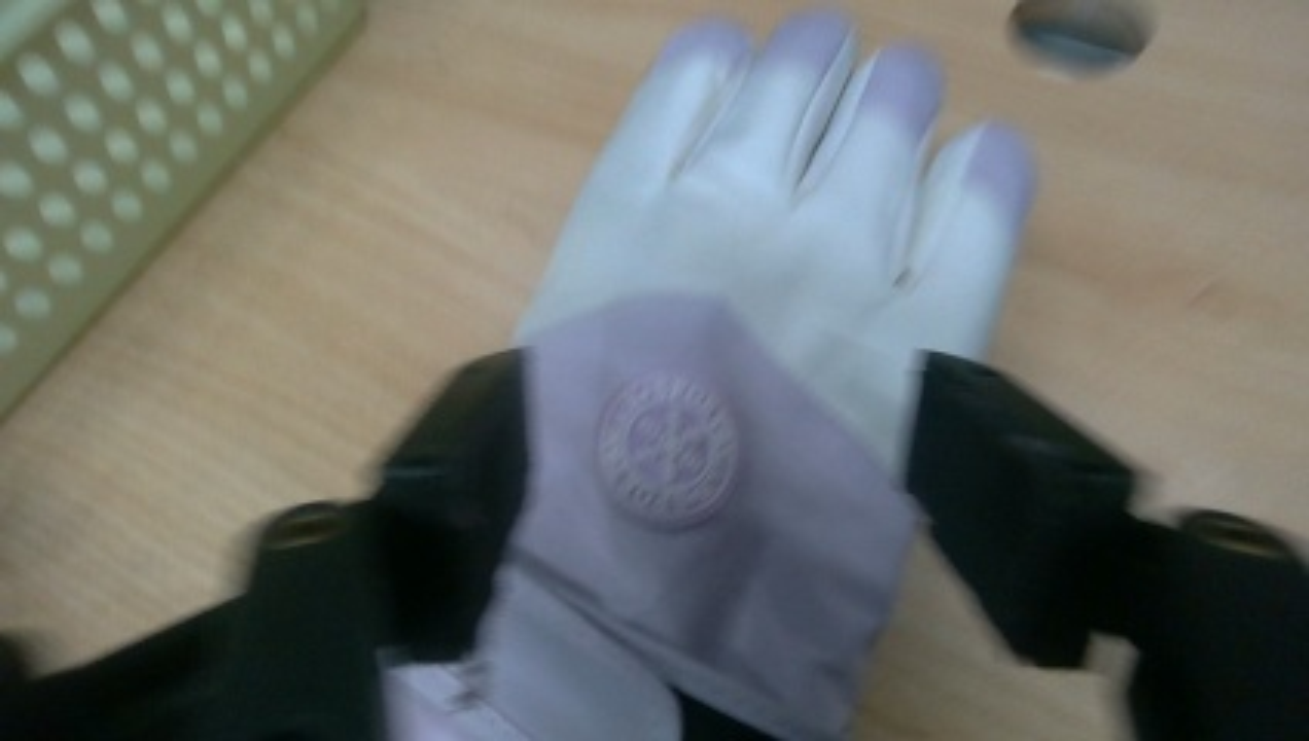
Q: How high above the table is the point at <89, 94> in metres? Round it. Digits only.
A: 0.06
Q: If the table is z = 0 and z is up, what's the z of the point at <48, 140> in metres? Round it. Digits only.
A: 0.06
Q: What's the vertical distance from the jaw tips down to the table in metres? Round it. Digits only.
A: 0.09
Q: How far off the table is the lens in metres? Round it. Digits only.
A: 0.20
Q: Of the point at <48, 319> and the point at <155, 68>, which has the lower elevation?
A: point at <48, 319>
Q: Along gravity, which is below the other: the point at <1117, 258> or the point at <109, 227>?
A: point at <1117, 258>
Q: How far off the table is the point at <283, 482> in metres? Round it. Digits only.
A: 0.00
